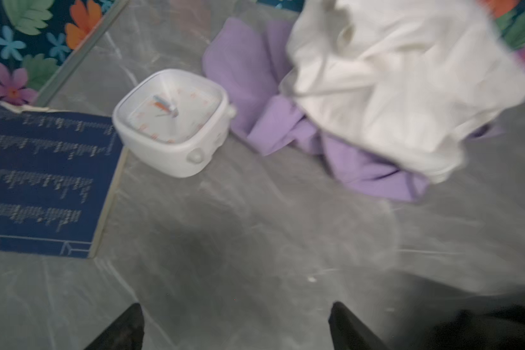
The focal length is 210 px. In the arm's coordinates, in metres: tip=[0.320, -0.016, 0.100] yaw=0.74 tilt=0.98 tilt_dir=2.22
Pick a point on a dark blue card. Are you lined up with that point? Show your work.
Dark blue card: at (21, 179)
Going straight down, the gripper lands at: (224, 318)
Gap right in the picture ≈ -0.187 m
Gap up in the picture ≈ 0.105 m
Picture right, in the arm's axes = (cos(yaw), sin(yaw)) = (cos(0.74), sin(0.74)) = (0.738, 0.674)
Picture up, in the arm's axes = (-sin(yaw), cos(yaw)) = (-0.674, 0.738)
Move = gap right * picture right + gap up * picture up = -0.187 * (0.738, 0.674) + 0.105 * (-0.674, 0.738) = (-0.209, -0.049) m
Target = tip + move = (0.320, -0.016) + (-0.209, -0.049) = (0.111, -0.065) m
Length of the move = sqrt((-0.209)^2 + (-0.049)^2) = 0.215 m
Lined up (within 0.02 m)? 0.215 >= 0.02, so no
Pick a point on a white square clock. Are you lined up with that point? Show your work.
White square clock: at (174, 123)
Going straight down, the gripper lands at: (224, 318)
Gap right in the picture ≈ -0.054 m
Gap up in the picture ≈ 0.152 m
Picture right, in the arm's axes = (cos(yaw), sin(yaw)) = (cos(0.74), sin(0.74)) = (0.738, 0.674)
Picture up, in the arm's axes = (-sin(yaw), cos(yaw)) = (-0.674, 0.738)
Move = gap right * picture right + gap up * picture up = -0.054 * (0.738, 0.674) + 0.152 * (-0.674, 0.738) = (-0.142, 0.076) m
Target = tip + move = (0.320, -0.016) + (-0.142, 0.076) = (0.178, 0.060) m
Length of the move = sqrt((-0.142)^2 + 0.076^2) = 0.161 m
Lined up (within 0.02 m)? 0.161 >= 0.02, so no
